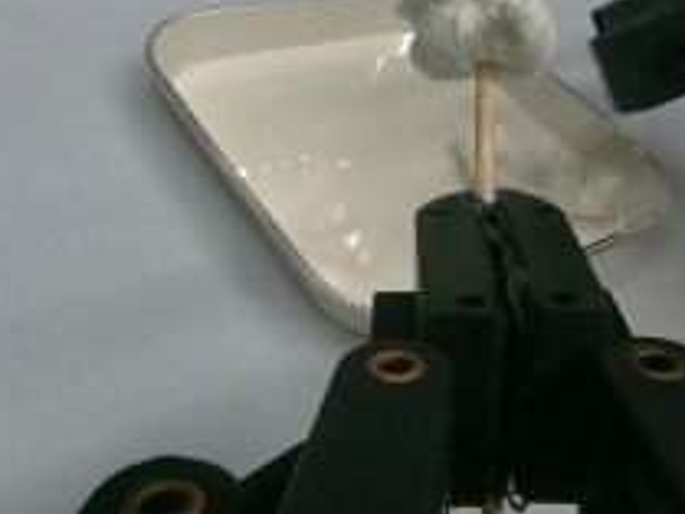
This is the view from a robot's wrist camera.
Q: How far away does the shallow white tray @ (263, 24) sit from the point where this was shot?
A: ~10.8 in.
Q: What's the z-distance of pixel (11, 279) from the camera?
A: ~7.6 in.
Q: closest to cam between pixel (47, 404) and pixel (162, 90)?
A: Pixel (47, 404).
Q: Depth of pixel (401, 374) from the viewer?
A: ~2.9 in.
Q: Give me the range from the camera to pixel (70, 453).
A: ~6.5 in.
